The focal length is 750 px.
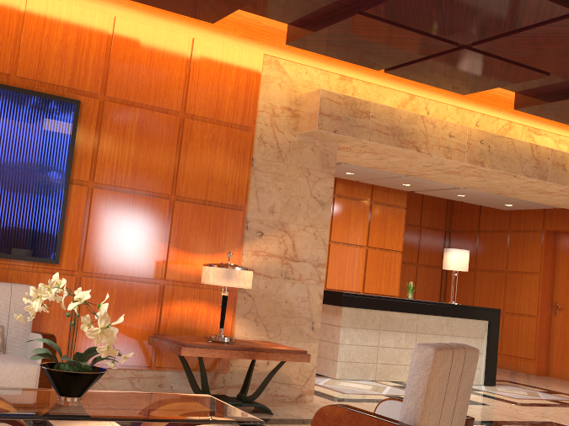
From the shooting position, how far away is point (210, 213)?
23.6ft

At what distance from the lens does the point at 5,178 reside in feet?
20.1

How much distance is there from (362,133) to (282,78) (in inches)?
39.6

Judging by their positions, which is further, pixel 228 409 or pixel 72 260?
pixel 72 260

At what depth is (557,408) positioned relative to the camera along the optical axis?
9.59 meters

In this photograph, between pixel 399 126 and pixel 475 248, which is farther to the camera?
pixel 475 248

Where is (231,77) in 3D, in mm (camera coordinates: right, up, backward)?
(-527, 1349, -7355)

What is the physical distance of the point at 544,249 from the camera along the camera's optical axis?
14.2 m

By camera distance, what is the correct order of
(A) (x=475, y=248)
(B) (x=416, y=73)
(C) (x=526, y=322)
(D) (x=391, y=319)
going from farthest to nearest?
(A) (x=475, y=248) → (C) (x=526, y=322) → (D) (x=391, y=319) → (B) (x=416, y=73)

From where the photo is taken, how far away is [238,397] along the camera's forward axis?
6769 millimetres

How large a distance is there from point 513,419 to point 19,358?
5.27 meters

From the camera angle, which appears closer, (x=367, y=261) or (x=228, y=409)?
(x=228, y=409)

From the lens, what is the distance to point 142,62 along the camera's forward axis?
22.5ft

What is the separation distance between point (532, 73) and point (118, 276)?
13.6 feet

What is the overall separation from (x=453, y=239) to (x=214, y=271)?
10624 millimetres

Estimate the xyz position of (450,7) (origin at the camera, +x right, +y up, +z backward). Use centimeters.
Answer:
(120, 149, -546)

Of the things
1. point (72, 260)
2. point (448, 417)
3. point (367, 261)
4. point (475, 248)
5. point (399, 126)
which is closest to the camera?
point (448, 417)

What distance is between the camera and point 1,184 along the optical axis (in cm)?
611

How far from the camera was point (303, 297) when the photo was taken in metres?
7.79

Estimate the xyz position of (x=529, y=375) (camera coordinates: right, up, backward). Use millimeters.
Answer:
(4486, -2973, -14085)

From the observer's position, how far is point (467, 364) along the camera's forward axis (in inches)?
155

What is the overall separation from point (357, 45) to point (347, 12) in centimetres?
63

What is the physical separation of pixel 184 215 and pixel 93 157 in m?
1.02
